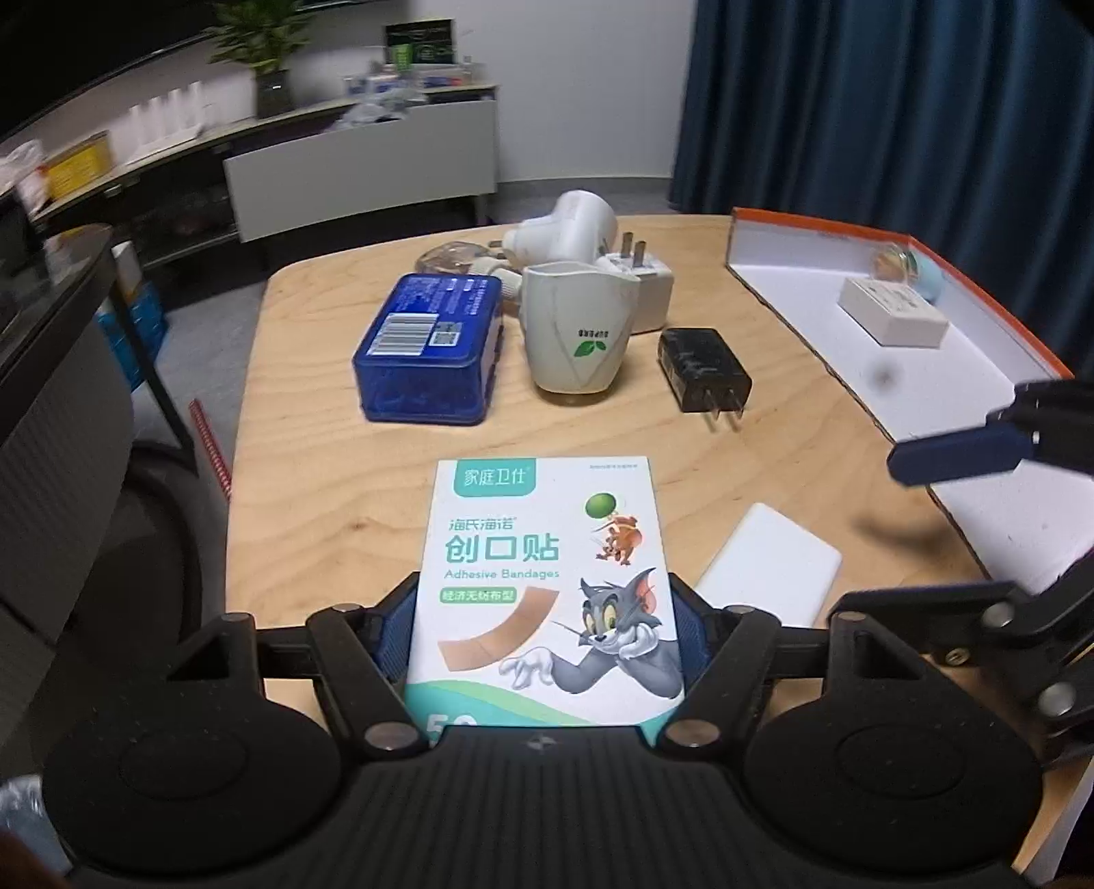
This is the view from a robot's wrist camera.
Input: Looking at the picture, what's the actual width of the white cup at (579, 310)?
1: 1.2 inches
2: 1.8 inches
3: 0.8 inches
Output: 2
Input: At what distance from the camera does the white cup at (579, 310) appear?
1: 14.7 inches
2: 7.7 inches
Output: 2
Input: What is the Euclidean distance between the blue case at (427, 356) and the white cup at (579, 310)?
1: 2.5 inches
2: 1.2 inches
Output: 1
